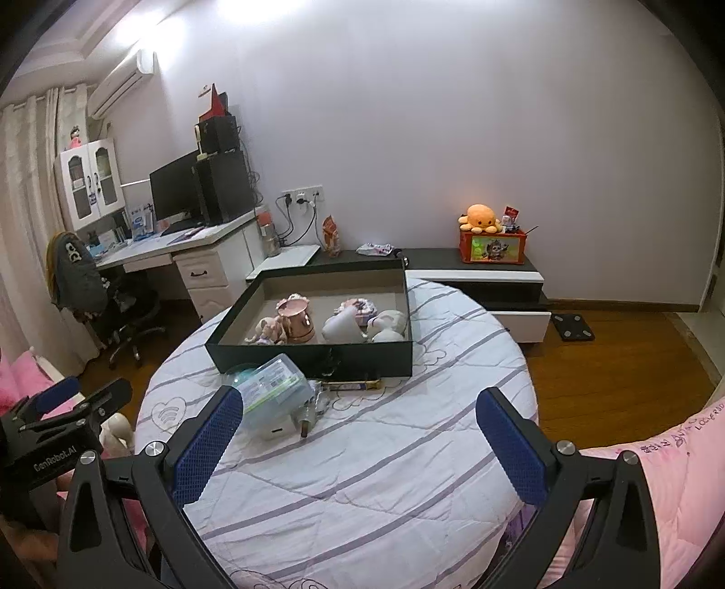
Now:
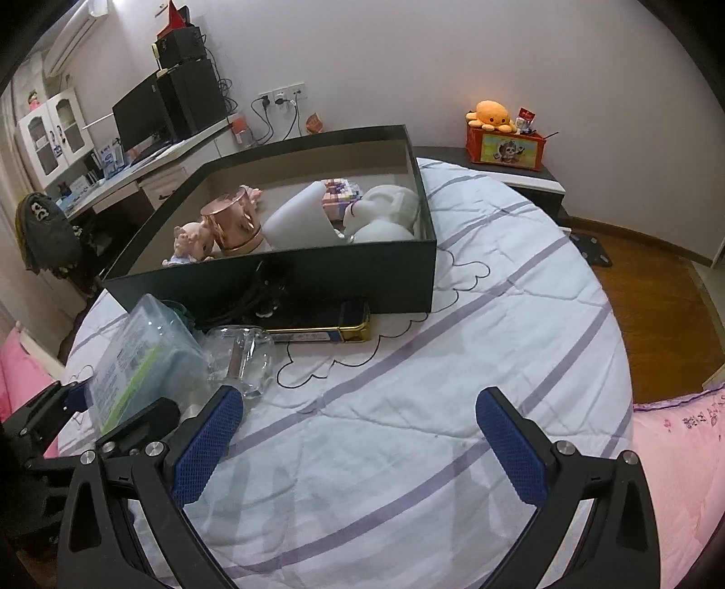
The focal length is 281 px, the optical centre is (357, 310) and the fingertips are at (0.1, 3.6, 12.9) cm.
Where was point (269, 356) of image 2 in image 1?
[328, 396]
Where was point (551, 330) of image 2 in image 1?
[475, 382]
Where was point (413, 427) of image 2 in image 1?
[401, 424]
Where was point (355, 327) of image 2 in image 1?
[373, 381]
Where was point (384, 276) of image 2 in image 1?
[388, 357]
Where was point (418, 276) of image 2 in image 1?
[404, 358]
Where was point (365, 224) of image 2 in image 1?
[379, 332]
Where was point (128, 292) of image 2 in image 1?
[222, 355]
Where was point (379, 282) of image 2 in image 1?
[385, 360]
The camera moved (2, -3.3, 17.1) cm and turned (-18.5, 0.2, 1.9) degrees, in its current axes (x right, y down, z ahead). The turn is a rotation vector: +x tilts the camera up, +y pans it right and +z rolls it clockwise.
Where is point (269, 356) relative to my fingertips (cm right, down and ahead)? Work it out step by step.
Same point in image 1: (328, 396)
Lens distortion: small
With the camera's turn undone = (328, 396) rotated by (18.5, -0.2, -1.9) degrees = (330, 304)
Shift in x = 330 - 269 = 61 px
Pixels from centre = 330 - 357 = -27 px
Depth = (focal length · move right - pixels from centre · move ahead) / shift = (281 · 2 - (-27) · 17.1) / 61 = (562 - (-461.7)) / 61 = 1023.7 / 61 = 16.8 cm
Right of the camera ≈ -5.5 cm
Down from the camera ≈ 2.9 cm
From the fingertips = (right, down, depth) - fingertips = (-5.5, 2.9, 16.8) - (0.1, 3.6, 12.9) = (-5.6, -0.7, 3.9) cm
Between the fingers? no
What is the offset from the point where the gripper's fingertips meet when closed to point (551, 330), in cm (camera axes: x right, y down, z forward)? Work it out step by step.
Same point in image 1: (475, 382)
Lens distortion: too large to triangulate
Depth by eye ≈ 14.6 cm
Right of the camera ≈ 12.3 cm
Down from the camera ≈ 1.3 cm
From the fingertips = (right, down, depth) - fingertips = (12.3, 1.3, 14.6) - (0.1, 3.6, 12.9) = (12.2, -2.3, 1.7) cm
Between the fingers? no
